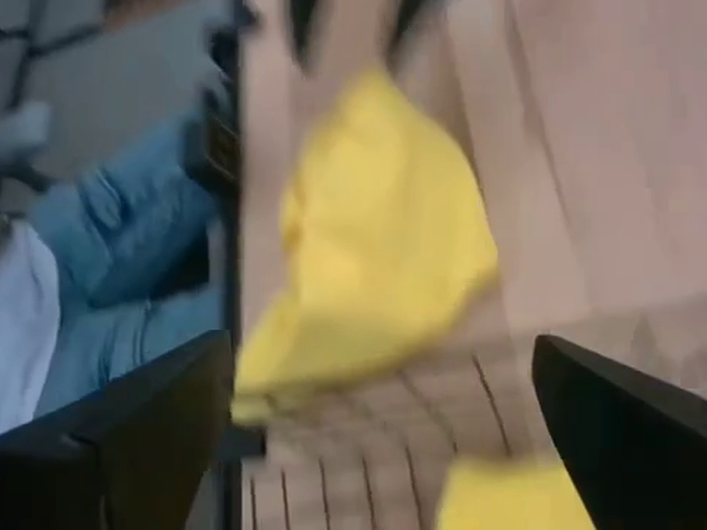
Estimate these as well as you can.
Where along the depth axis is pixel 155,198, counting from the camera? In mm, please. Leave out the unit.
758
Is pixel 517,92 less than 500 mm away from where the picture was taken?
yes
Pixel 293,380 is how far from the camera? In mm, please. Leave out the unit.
288
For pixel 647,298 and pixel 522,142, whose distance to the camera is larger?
pixel 522,142
